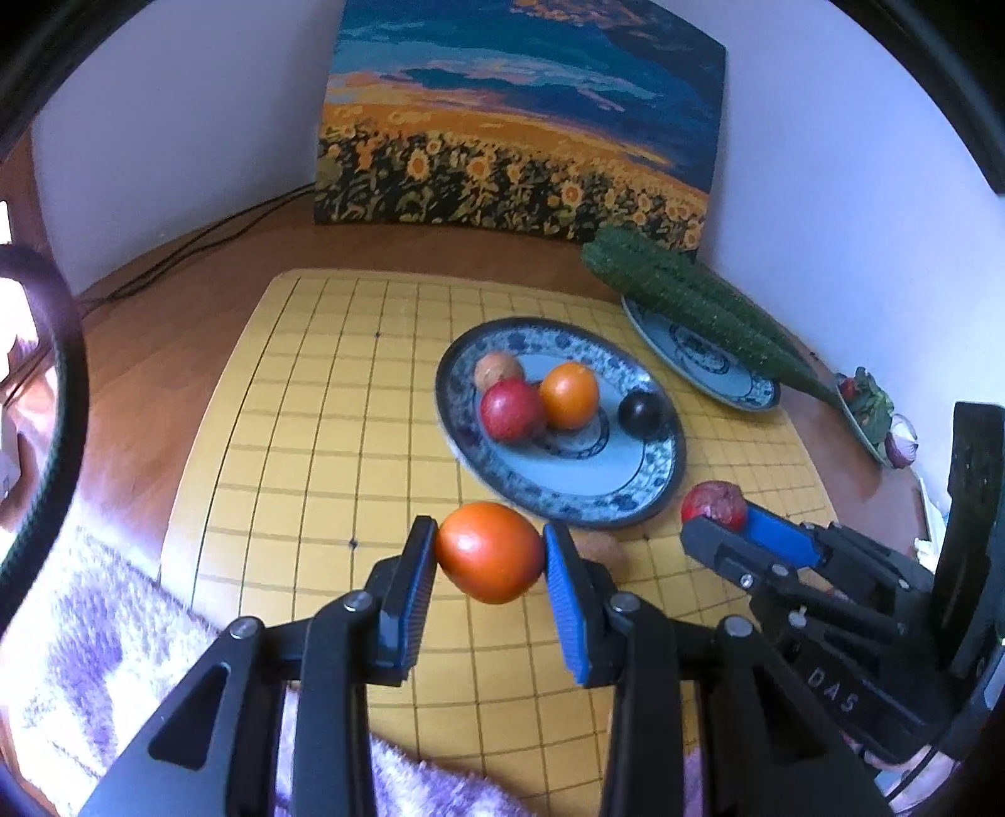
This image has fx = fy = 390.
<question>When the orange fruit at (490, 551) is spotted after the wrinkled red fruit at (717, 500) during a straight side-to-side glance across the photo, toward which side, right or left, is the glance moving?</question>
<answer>Left.</answer>
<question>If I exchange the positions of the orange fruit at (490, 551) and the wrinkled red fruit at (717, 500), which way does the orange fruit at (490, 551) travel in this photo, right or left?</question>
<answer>Right.</answer>
